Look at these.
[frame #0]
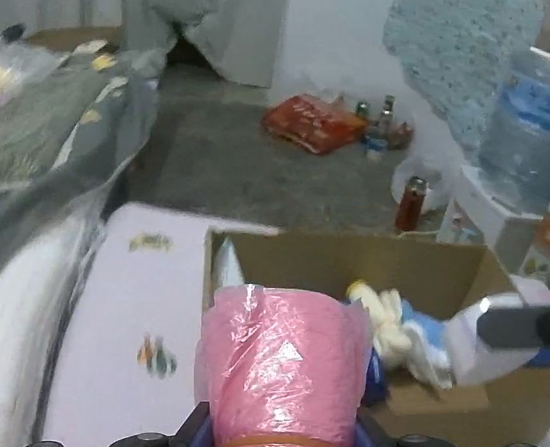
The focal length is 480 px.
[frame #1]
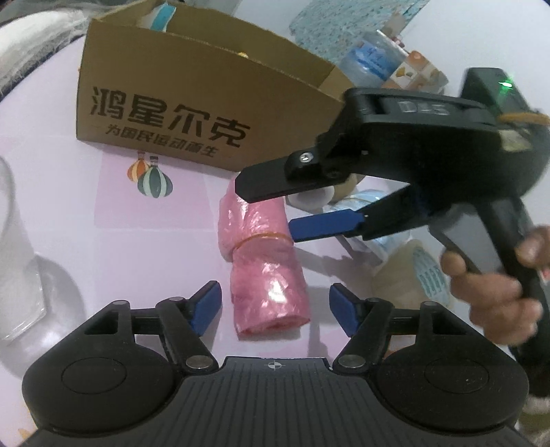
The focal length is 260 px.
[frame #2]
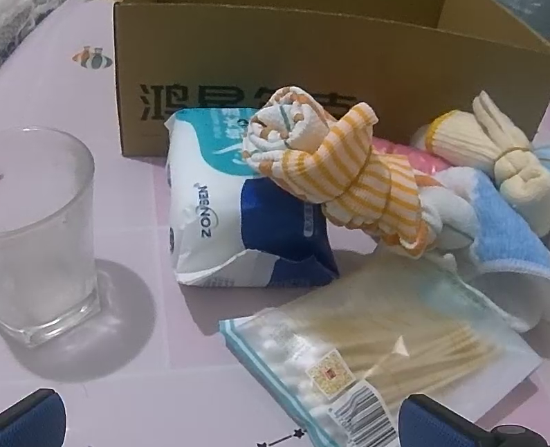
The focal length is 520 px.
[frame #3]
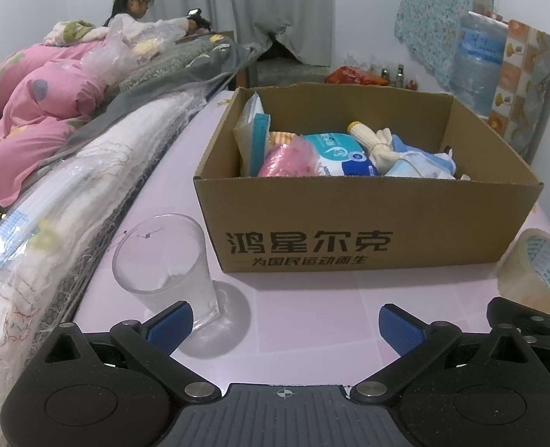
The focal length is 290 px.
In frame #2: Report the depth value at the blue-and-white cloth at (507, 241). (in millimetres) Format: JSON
{"answer_mm": 238}

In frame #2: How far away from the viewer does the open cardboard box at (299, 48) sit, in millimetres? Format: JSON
{"answer_mm": 273}

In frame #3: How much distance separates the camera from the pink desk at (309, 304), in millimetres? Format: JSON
{"answer_mm": 242}

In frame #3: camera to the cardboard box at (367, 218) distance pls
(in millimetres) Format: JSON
{"answer_mm": 216}

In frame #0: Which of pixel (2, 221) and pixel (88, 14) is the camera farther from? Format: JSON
{"answer": "pixel (88, 14)"}

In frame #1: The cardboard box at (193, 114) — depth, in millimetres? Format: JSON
{"answer_mm": 180}

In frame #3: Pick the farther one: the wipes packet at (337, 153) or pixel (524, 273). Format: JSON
{"answer": "wipes packet at (337, 153)"}

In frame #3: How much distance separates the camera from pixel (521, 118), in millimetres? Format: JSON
{"answer_mm": 643}

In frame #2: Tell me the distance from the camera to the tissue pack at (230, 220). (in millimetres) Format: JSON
{"answer_mm": 231}

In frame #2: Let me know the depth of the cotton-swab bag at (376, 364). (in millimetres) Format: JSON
{"answer_mm": 225}

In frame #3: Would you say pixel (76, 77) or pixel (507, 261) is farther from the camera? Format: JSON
{"answer": "pixel (76, 77)"}

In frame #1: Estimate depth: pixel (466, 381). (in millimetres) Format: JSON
{"answer_mm": 42}

